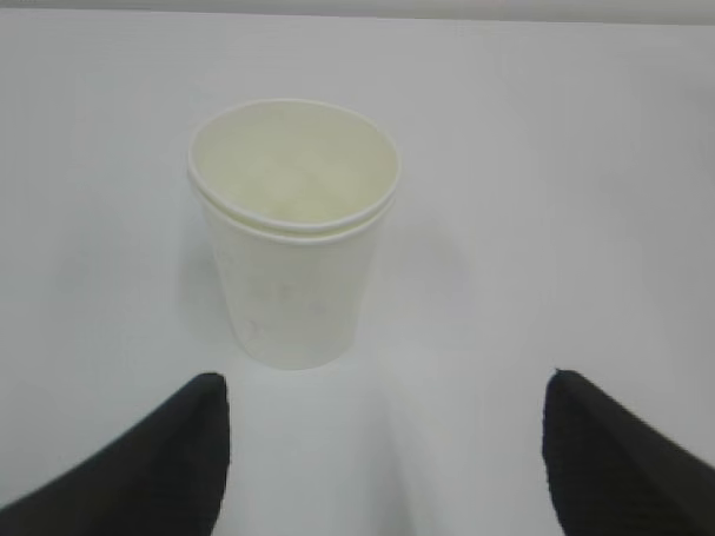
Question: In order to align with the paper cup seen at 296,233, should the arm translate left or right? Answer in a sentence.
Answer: Horizontally, the paper cup seen at 296,233 is offset from the gripper to the left.

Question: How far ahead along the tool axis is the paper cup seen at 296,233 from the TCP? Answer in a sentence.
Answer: The approach-axis offset between the TCP and the paper cup seen at 296,233 is 6.6 cm.

